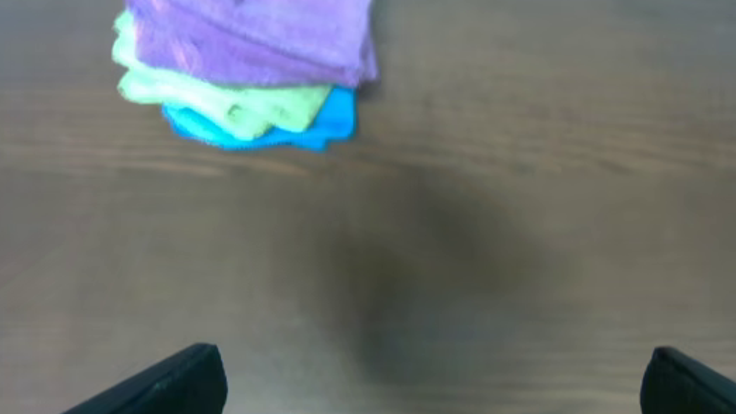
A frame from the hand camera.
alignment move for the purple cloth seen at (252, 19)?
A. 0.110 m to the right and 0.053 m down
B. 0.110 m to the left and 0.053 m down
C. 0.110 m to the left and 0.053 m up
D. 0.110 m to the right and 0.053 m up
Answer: C.
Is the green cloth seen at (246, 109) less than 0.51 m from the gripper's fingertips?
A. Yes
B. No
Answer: A.
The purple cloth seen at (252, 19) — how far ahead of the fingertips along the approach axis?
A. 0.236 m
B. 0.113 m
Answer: A.
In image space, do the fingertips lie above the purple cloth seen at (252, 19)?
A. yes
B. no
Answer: B.
